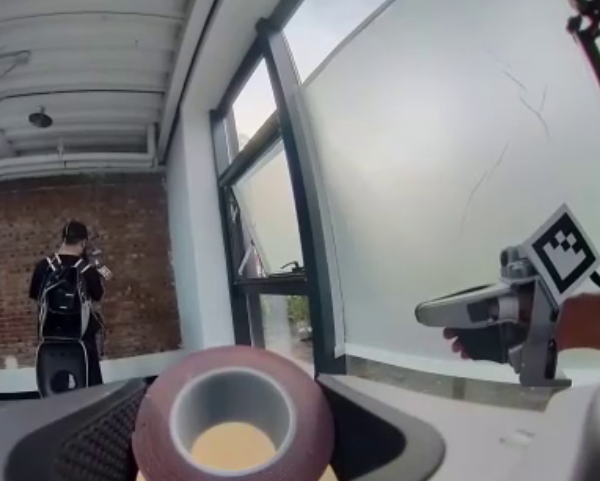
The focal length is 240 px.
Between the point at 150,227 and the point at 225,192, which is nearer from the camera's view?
the point at 225,192

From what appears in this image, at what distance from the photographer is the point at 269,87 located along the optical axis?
144.3 cm

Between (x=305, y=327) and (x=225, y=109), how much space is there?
1.850 metres

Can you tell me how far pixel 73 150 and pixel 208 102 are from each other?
6.249 ft

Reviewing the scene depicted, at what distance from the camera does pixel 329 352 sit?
0.959 m

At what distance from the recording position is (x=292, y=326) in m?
1.515

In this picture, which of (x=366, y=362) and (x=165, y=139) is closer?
(x=366, y=362)

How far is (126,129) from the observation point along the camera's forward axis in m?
2.103

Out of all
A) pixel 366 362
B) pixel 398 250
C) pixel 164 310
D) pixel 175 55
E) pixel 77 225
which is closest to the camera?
pixel 398 250

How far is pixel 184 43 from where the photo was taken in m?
1.245

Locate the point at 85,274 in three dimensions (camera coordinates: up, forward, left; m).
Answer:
(-0.195, 1.070, 1.317)

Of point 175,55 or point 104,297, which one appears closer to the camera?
point 175,55

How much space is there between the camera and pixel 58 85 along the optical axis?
115.2cm

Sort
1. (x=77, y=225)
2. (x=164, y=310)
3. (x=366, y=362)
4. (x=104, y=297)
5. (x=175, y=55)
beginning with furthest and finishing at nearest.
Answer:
(x=164, y=310) → (x=104, y=297) → (x=175, y=55) → (x=77, y=225) → (x=366, y=362)

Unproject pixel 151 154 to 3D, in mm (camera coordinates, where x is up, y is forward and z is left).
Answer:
(987, 2176, 1555)

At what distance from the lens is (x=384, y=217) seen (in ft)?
2.924

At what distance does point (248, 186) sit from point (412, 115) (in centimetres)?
123.5

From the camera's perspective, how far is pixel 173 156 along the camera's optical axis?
7.061ft

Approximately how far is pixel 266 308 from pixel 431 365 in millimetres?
1250

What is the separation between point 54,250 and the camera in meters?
1.655

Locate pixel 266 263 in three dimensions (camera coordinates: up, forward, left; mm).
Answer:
(-166, 1716, 241)

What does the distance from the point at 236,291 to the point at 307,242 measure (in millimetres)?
940

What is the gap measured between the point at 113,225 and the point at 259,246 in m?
1.845
